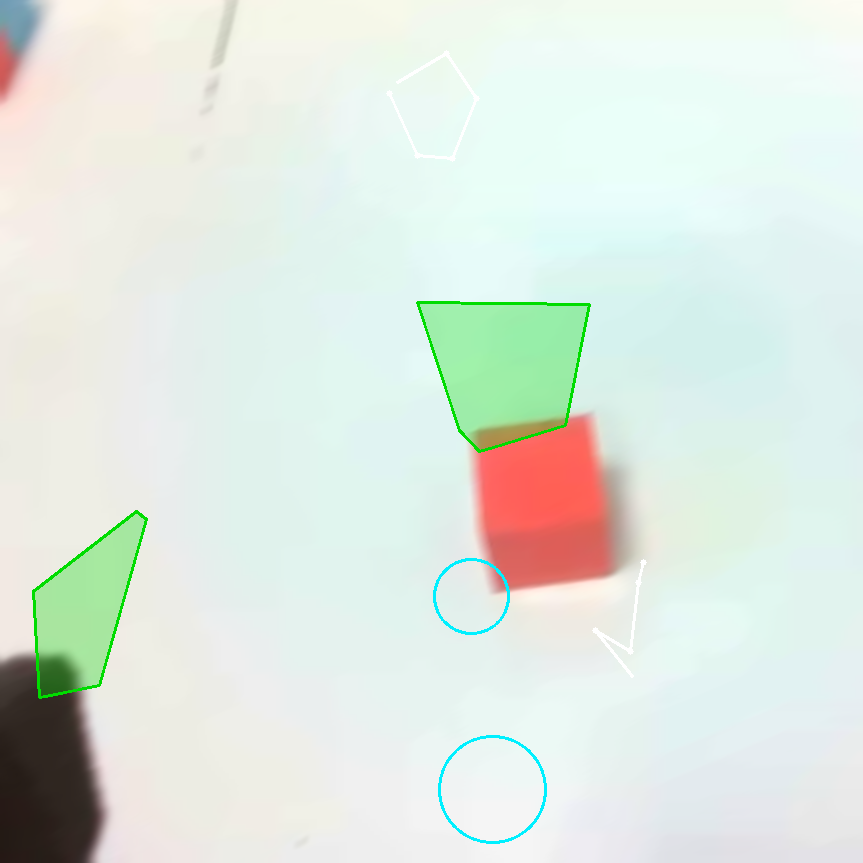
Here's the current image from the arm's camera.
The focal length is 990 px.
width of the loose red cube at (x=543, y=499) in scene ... 1.3 in
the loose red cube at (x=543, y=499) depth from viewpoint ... 10.5 in
